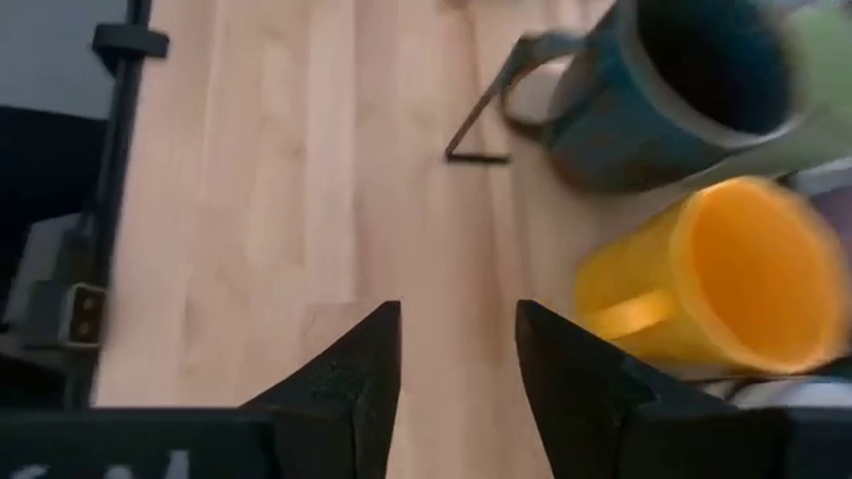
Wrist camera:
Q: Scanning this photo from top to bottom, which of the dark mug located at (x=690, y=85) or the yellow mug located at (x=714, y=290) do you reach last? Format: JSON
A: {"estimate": "the yellow mug"}
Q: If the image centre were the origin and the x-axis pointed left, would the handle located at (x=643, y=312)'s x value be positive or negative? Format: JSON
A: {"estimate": "negative"}
